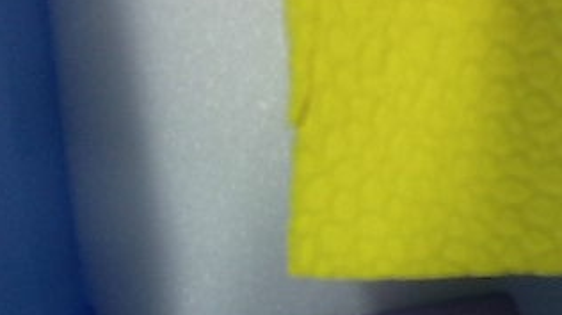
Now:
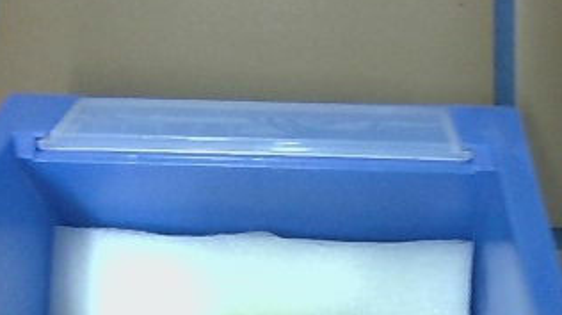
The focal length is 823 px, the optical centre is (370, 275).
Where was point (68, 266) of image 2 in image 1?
out of view
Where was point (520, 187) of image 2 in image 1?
out of view
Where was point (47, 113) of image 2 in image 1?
out of view
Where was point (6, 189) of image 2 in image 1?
out of view
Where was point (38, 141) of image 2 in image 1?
out of view
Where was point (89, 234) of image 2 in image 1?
out of view
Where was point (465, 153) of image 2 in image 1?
out of view
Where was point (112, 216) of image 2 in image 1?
out of view
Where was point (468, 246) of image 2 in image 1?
out of view
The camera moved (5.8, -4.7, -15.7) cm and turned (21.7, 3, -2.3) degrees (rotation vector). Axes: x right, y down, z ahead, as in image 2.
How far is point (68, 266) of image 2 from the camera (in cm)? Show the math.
Same point in image 1: out of view, so can't triangulate
Depth by eye: about 33.1 cm
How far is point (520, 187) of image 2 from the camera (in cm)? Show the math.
Same point in image 1: out of view, so can't triangulate
Depth by eye: about 27.9 cm
